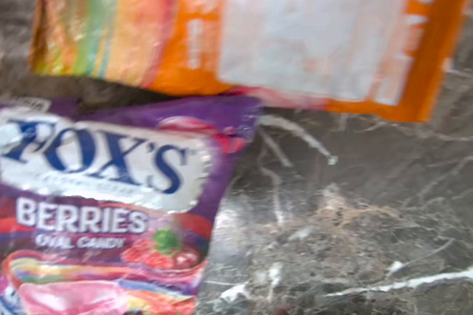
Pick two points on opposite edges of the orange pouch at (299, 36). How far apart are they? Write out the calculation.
Physical span: about 15.5 cm
Edge pixels: (33, 36), (456, 36)
Apparent span = 456 - 33 = 423 px
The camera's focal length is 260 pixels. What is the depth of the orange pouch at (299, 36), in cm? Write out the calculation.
Depth = focal length * physical span / apparent span = 260 * 15.5 / 423 = 9.5 cm
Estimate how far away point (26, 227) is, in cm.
11.3
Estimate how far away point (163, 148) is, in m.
0.11
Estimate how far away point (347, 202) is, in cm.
15.2
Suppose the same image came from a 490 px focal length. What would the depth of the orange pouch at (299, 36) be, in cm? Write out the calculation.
Depth = focal length * physical span / apparent span = 490 * 15.5 / 423 = 18.0 cm
